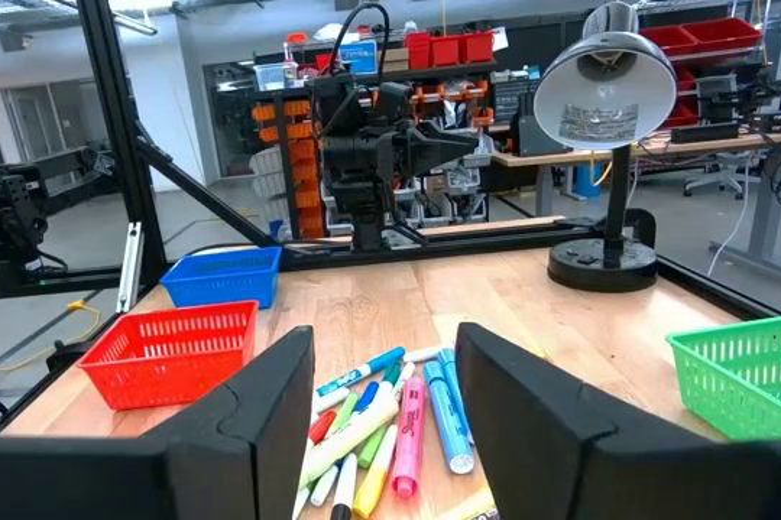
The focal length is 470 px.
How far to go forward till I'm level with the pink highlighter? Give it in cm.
14cm
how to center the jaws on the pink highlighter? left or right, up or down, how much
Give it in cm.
right 4cm, down 18cm
